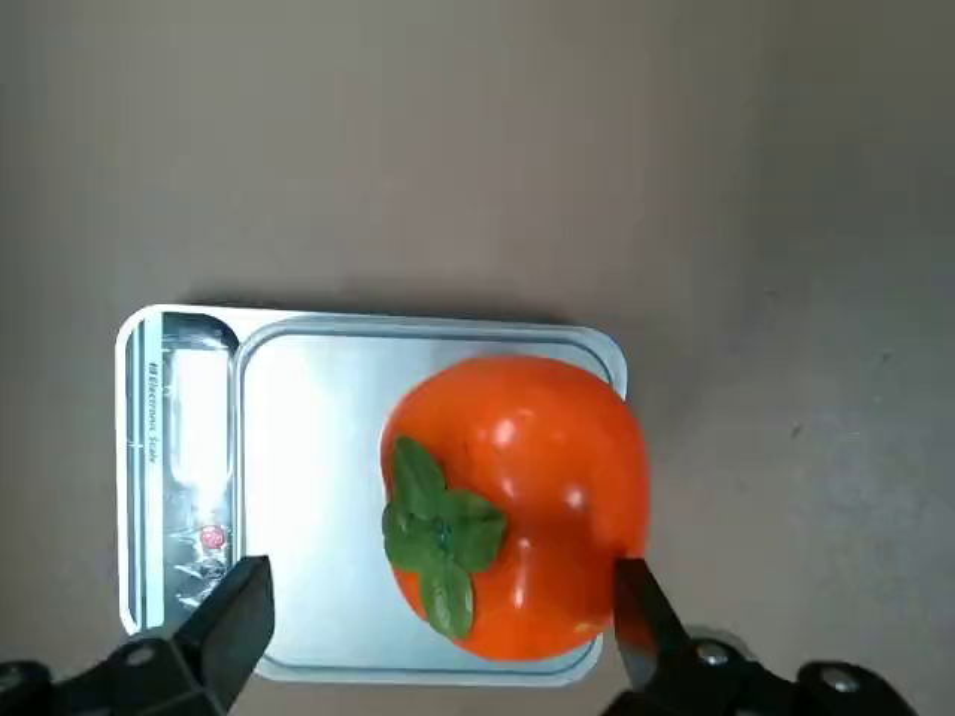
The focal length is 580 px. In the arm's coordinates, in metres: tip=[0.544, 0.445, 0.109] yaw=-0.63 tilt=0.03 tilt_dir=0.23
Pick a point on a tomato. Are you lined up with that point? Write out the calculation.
Tomato: pixel (515, 500)
Where the gripper would land: (447, 562)
Error right in the picture ≈ 0.018 m
Error up in the picture ≈ 0.022 m
Picture right, in the arm's axes = (cos(yaw), sin(yaw)) = (cos(-0.63), sin(-0.63)) = (0.808, -0.589)
Picture up, in the arm's axes = (-sin(yaw), cos(yaw)) = (0.589, 0.808)
Move = error right × picture right + error up × picture up = 0.018 × (0.808, -0.589) + 0.022 × (0.589, 0.808) = (0.028, 0.007) m
Target = tip + move = (0.544, 0.445) + (0.028, 0.007) = (0.572, 0.452) m
Distance to move = √(0.028² + 0.007²) = 0.029 m
Lined up (within 0.02 m)? 0.029 ≥ 0.02, so no
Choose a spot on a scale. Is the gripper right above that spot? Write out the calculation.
Scale: pixel (300, 494)
Where the gripper would land: (447, 562)
Error right in the picture ≈ -0.059 m
Error up in the picture ≈ -0.004 m
Picture right, in the arm's axes = (cos(yaw), sin(yaw)) = (cos(-0.63), sin(-0.63)) = (0.808, -0.589)
Picture up, in the arm's axes = (-sin(yaw), cos(yaw)) = (0.589, 0.808)
Move = error right × picture right + error up × picture up = -0.059 × (0.808, -0.589) + (-0.004) × (0.589, 0.808) = (-0.050, 0.032) m
Target = tip + move = (0.544, 0.445) + (-0.050, 0.032) = (0.494, 0.477) m
Distance to move = √((-0.050)² + 0.032²) = 0.059 m
Lined up (within 0.02 m)? 0.059 ≥ 0.02, so no
